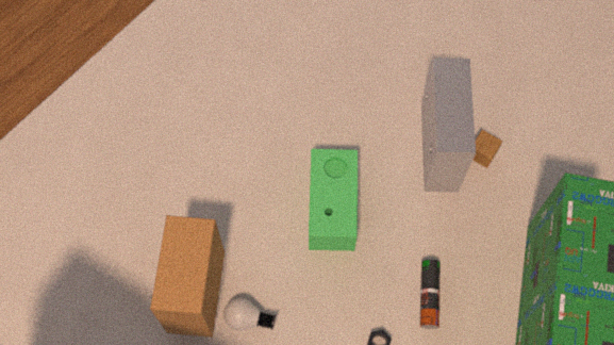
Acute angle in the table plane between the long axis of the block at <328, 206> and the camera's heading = 2 deg
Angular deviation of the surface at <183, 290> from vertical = 90 deg
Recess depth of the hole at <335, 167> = 5 mm
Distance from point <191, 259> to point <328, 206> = 114 mm
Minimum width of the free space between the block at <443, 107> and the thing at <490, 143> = 8 mm
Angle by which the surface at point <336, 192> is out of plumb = 90 deg
